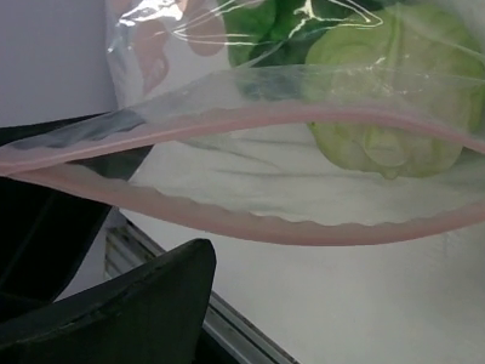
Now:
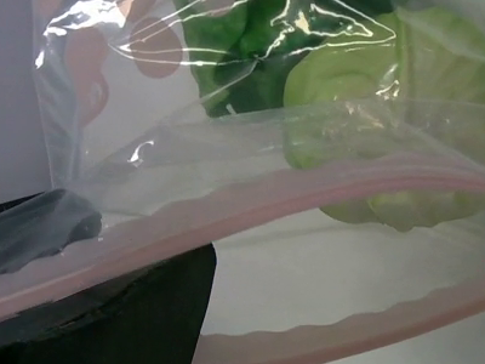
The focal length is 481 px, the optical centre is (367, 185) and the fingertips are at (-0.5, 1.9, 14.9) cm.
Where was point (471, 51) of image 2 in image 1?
[447, 39]
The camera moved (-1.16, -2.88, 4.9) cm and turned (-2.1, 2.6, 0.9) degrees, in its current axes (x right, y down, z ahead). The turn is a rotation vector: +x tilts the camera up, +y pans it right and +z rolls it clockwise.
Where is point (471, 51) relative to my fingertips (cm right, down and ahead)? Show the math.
Match in image 1: (447, 39)
Lens distortion: small
Without the rotation = (447, 39) rotated by (2.1, -2.6, -0.9) degrees = (423, 19)
Parallax in x = 423 − 471 = -48 px
Pixels from centre = 423 − 367 = 56 px
Depth = (focal length × move right − pixels from centre × move ahead) / parallax = (481 × (-1.16) − 56 × 4.9) / (-48) = (-557.96 − 274.4) / (-48) = -832.36 / (-48) = 17.3 cm
Right of the camera = (x − centre x) × depth / focal length = (471 − 367) × 17.3 / 481 = 3.7 cm
Down from the camera = (y − centre y) × depth / focal length = (51 − 185) × 17.3 / 481 = -4.8 cm
From the fingertips = (right, down, depth) − fingertips = (3.7, -4.8, 17.3) − (-0.5, 1.9, 14.9) = (4.2, -6.7, 2.4) cm
Between the fingers? no
